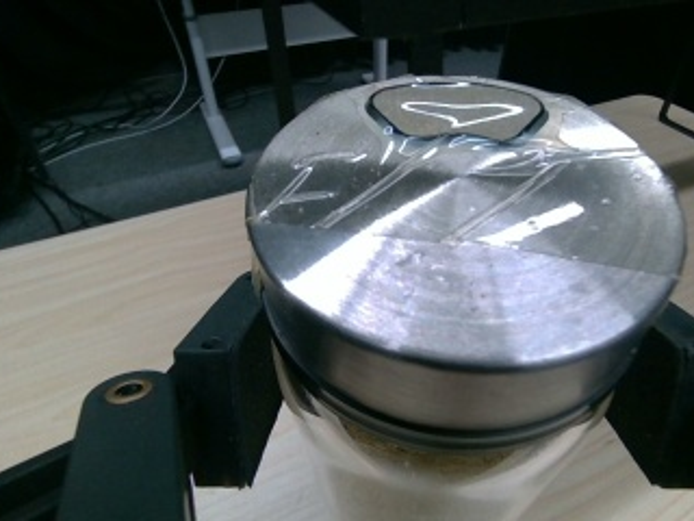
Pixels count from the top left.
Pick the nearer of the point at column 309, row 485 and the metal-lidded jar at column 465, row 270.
The metal-lidded jar at column 465, row 270

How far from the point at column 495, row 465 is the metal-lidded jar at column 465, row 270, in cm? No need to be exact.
3 centimetres

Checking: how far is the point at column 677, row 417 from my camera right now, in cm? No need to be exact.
7 centimetres

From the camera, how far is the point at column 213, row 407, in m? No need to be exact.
0.07 metres

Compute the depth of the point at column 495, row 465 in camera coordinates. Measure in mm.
64 millimetres

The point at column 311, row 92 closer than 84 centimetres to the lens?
No

